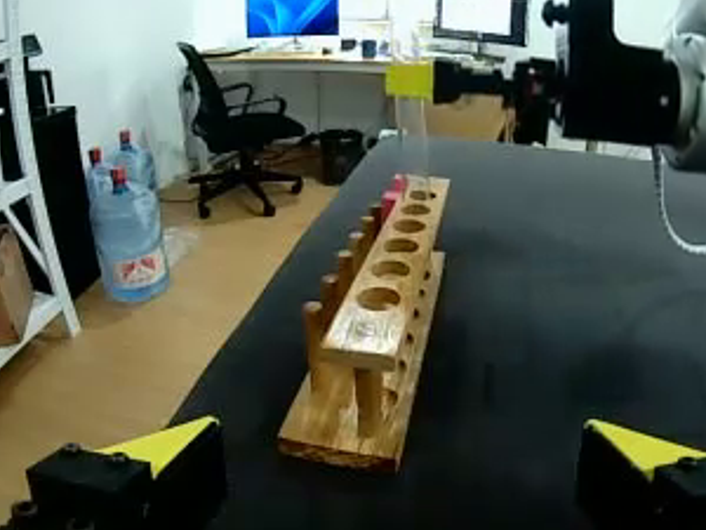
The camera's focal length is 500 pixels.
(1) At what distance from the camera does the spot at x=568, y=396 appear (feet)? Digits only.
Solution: 1.0
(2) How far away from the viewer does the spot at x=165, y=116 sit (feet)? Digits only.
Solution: 8.6
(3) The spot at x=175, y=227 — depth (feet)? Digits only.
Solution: 7.5
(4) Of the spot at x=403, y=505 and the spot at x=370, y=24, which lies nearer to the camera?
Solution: spot at x=403, y=505
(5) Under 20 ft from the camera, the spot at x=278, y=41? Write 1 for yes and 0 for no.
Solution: 1
